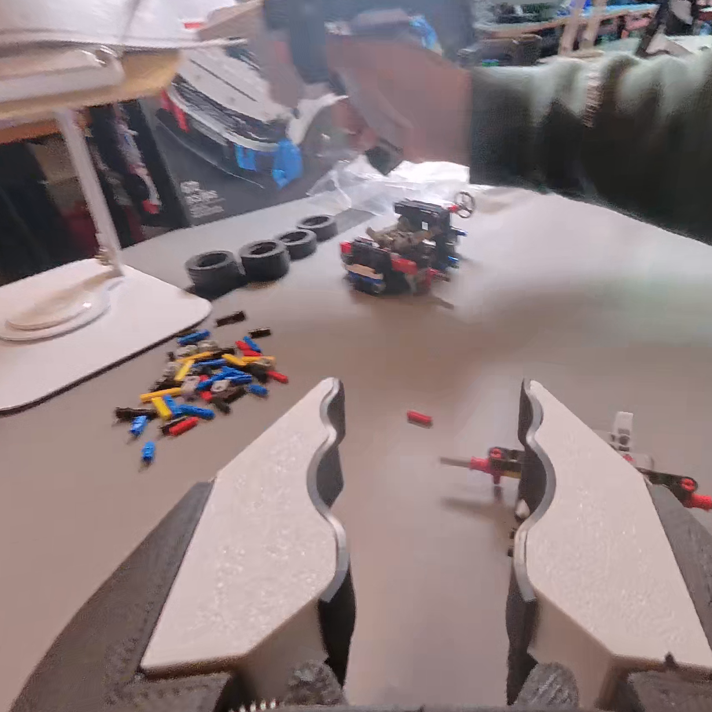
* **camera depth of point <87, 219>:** 216.8 centimeters
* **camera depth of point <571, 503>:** 7.9 centimeters
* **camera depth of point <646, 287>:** 35.5 centimeters
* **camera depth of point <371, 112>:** 37.9 centimeters
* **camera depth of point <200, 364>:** 34.4 centimeters
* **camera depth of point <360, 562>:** 19.6 centimeters
